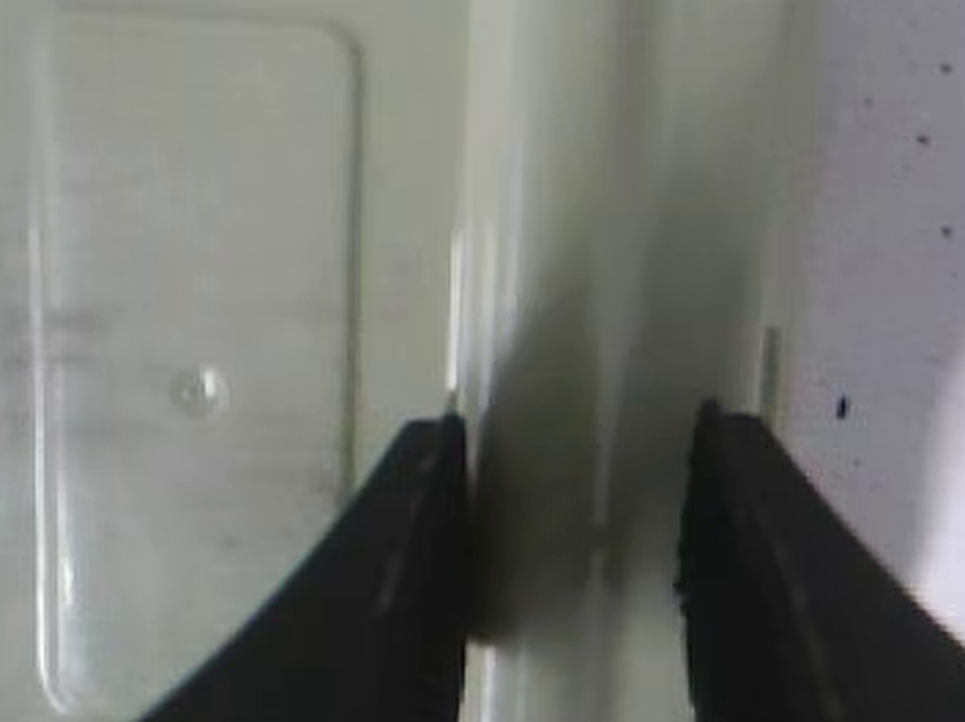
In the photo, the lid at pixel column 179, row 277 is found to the left of the gripper.
